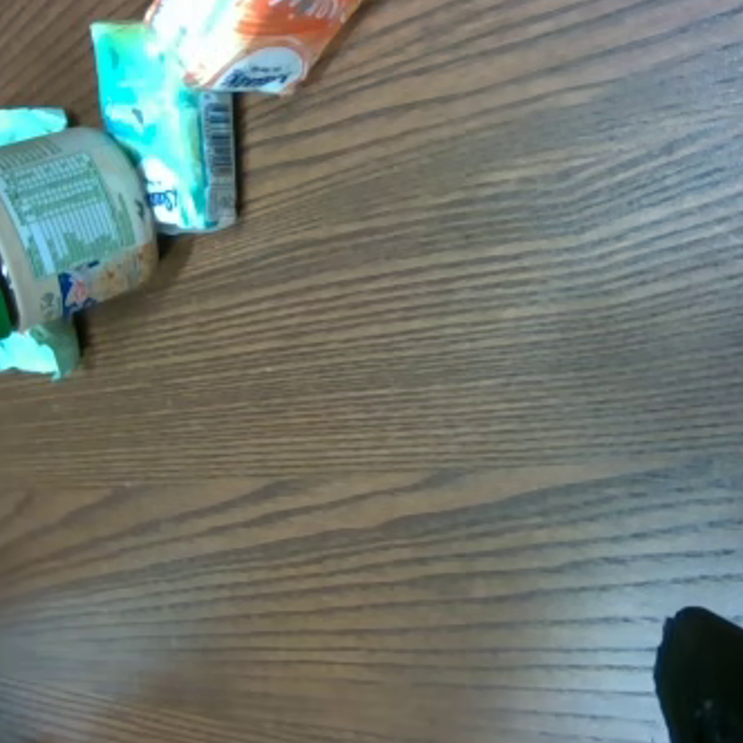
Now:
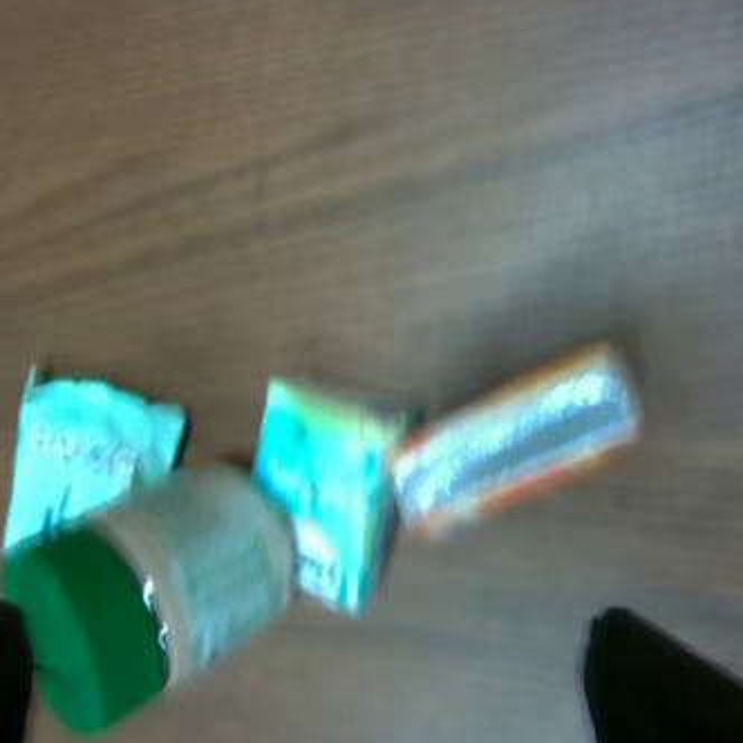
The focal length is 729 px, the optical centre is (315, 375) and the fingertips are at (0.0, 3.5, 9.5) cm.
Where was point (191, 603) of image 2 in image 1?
[16, 213]
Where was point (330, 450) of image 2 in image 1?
[137, 62]
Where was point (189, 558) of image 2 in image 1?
[11, 174]
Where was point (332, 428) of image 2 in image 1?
[134, 37]
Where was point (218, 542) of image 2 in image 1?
[46, 166]
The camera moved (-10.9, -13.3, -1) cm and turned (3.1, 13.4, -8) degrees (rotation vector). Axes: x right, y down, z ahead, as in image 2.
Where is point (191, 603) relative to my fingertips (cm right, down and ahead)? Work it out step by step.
Match in image 1: (16, 213)
Lens distortion: small
Corrected for the turn = (16, 213) rotated by (-3.1, -13.4, 8) degrees = (-175, 178)
Disparity in y = 178 - 603 = -425 px
Pixels from centre = 178 - 375 = -197 px
Depth = (focal length * move down - pixels from centre * move ahead) / disparity = (729 * (-13.3) - (-197) * (-1)) / (-425) = (-9695.7 - 197) / (-425) = -9892.7 / (-425) = 23.3 cm
Right of the camera = (x - centre x) * depth / focal length = (191 - 315) * 23.3 / 729 = -4.0 cm
Down from the camera = (y - centre y) * depth / focal length = (603 - 375) * 23.3 / 729 = 7.3 cm
From the fingertips = (right, down, depth) - fingertips = (-4.0, 7.3, 23.3) - (0.0, 3.5, 9.5) = (-4.0, 3.8, 13.8) cm
Is that point where the fingertips would close? no
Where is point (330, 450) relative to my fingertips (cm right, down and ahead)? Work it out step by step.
Match in image 1: (137, 62)
Lens distortion: small
Corrected for the turn = (137, 62) rotated by (-3.1, -13.4, 8) degrees = (-4, 49)
Disparity in y = 49 - 450 = -401 px
Pixels from centre = 49 - 375 = -326 px
Depth = (focal length * move down - pixels from centre * move ahead) / disparity = (729 * (-13.3) - (-326) * (-1)) / (-401) = (-9695.7 - 326) / (-401) = -10021.7 / (-401) = 25.0 cm
Right of the camera = (x - centre x) * depth / focal length = (330 - 315) * 25.0 / 729 = 0.5 cm
Down from the camera = (y - centre y) * depth / focal length = (450 - 375) * 25.0 / 729 = 2.6 cm
From the fingertips = (right, down, depth) - fingertips = (0.5, 2.6, 25.0) - (0.0, 3.5, 9.5) = (0.5, -0.9, 15.5) cm
Is that point where the fingertips would close? no
